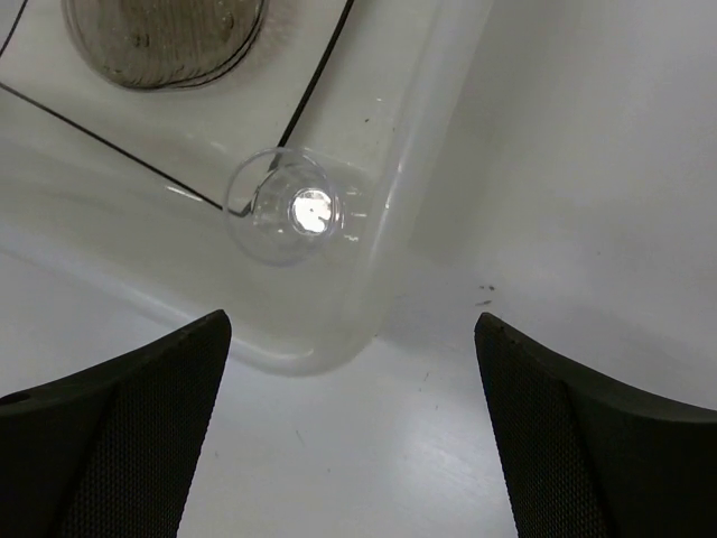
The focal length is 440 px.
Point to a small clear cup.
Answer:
(291, 207)

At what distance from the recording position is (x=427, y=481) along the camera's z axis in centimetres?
32.1

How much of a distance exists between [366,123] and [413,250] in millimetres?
92

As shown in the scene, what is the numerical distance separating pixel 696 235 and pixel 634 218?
3.9 centimetres

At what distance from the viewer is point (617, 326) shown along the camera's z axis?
11.43 inches

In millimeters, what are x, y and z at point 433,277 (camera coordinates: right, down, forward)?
(45, 8, 305)

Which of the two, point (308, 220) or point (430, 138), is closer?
point (430, 138)

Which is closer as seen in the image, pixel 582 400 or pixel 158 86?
pixel 582 400

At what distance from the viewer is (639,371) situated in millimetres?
291

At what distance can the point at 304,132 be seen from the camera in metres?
0.302

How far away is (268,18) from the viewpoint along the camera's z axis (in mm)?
284

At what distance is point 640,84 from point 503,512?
0.305 metres

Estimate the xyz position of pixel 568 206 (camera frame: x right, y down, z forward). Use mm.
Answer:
(132, -39, 288)

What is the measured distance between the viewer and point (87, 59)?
303mm

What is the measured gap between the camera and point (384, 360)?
31.7cm

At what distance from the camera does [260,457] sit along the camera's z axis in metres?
0.341

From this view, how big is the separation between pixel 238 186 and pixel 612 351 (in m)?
0.280

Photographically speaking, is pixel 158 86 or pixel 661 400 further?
pixel 158 86
